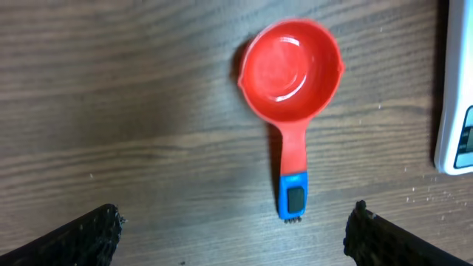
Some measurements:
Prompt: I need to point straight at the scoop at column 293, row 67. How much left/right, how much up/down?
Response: 0.040 m to the right, 0.039 m up

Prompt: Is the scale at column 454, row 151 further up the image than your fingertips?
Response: yes

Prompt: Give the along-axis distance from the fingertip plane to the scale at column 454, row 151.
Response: 0.094 m

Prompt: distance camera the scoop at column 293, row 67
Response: 0.171 m

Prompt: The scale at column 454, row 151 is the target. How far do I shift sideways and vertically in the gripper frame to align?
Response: 0.174 m to the right, 0.024 m down

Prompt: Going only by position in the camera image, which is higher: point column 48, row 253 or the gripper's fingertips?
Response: the gripper's fingertips

